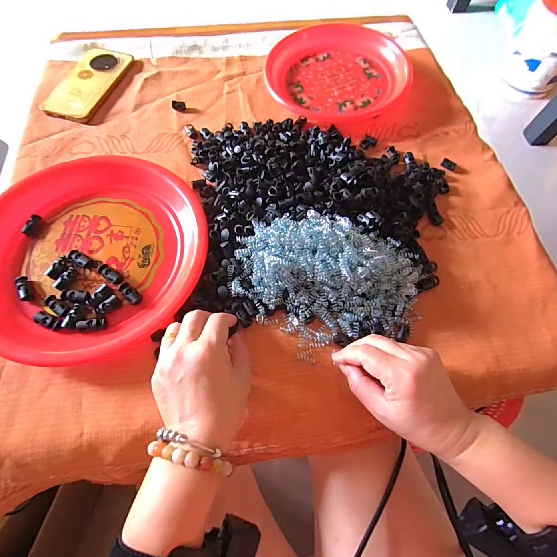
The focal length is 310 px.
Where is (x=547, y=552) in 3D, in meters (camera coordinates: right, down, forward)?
(0.201, 0.205, 0.232)

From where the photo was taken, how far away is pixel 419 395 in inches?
9.82

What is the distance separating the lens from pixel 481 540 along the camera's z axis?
0.892 feet

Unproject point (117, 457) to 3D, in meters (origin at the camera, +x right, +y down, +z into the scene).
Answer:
(-0.153, 0.170, 0.295)

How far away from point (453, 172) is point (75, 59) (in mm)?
633

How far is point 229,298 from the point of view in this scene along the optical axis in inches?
13.69

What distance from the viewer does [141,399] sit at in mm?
306

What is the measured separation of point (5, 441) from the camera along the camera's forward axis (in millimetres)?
287

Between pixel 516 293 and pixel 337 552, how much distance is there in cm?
35.6

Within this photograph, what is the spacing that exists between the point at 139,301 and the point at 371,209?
0.288m

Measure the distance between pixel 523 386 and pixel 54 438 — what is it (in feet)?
1.593

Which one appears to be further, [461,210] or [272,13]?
[272,13]

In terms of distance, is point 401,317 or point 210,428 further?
point 401,317

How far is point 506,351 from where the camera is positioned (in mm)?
342

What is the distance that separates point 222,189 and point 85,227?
0.572ft

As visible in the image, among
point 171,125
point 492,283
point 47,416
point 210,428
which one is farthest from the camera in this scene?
point 171,125

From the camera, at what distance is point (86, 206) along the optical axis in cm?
39.4

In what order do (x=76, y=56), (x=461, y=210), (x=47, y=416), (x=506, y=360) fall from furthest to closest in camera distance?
(x=76, y=56), (x=461, y=210), (x=506, y=360), (x=47, y=416)

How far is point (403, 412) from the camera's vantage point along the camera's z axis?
258mm

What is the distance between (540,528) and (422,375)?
13.9cm

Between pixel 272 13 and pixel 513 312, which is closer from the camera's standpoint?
pixel 513 312

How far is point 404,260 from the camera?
35.2 centimetres

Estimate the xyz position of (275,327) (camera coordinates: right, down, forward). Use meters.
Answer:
(-0.003, 0.054, 0.341)
